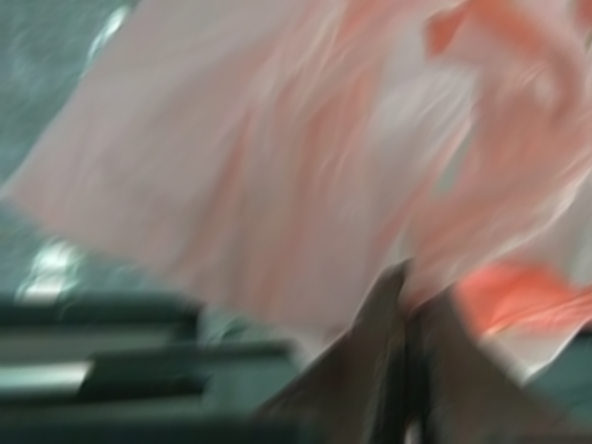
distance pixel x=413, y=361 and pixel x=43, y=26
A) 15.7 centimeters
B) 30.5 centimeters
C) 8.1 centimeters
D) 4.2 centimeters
A) 15.7 centimeters

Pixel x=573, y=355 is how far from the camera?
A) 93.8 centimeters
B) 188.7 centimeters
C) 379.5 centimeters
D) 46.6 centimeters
D) 46.6 centimeters

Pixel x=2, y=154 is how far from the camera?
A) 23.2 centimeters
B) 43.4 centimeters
A) 23.2 centimeters

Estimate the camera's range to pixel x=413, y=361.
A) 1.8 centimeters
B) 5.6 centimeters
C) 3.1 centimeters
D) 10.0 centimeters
D) 10.0 centimeters

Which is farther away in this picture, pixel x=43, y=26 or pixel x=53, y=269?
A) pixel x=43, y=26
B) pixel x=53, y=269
B) pixel x=53, y=269

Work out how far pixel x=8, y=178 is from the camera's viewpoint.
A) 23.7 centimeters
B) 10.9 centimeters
A) 23.7 centimeters

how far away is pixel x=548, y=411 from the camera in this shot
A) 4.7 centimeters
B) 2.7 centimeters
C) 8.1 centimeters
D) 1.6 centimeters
C) 8.1 centimeters

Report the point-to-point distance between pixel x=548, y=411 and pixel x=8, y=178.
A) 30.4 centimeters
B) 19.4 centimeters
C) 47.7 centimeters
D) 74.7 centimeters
B) 19.4 centimeters

